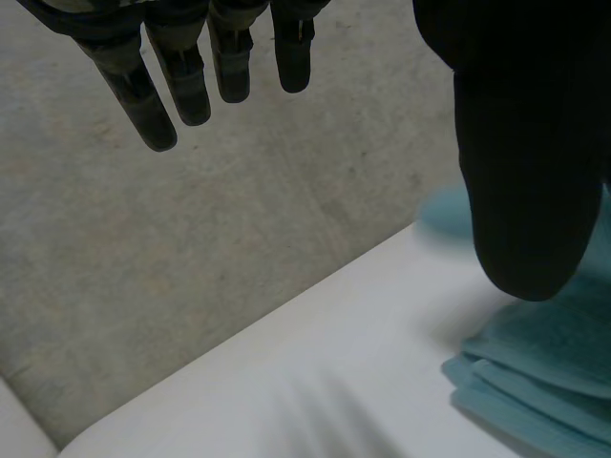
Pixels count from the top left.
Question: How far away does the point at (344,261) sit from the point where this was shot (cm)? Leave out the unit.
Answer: 71.9

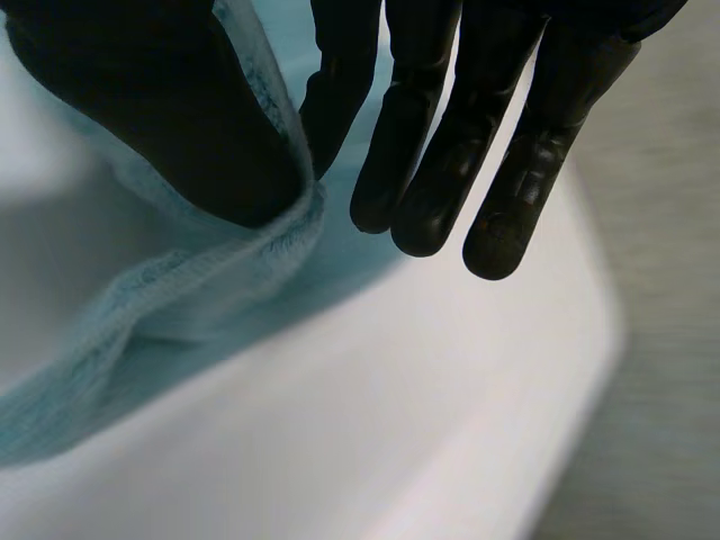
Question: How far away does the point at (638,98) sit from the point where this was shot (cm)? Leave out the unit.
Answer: 52.9

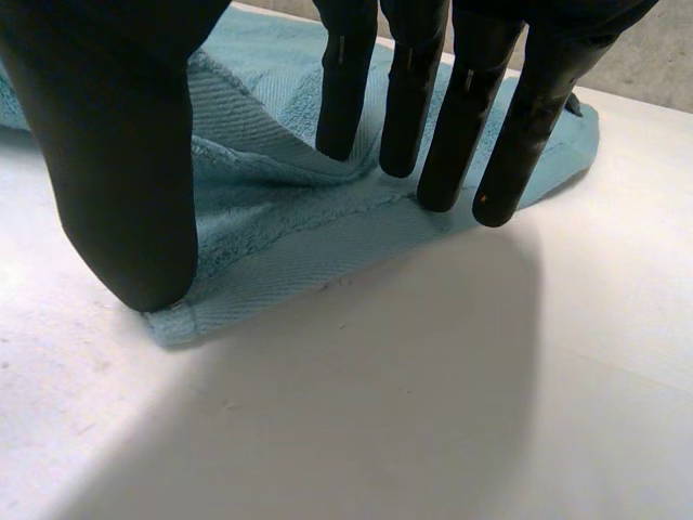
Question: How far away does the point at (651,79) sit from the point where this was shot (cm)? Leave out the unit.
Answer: 51.8

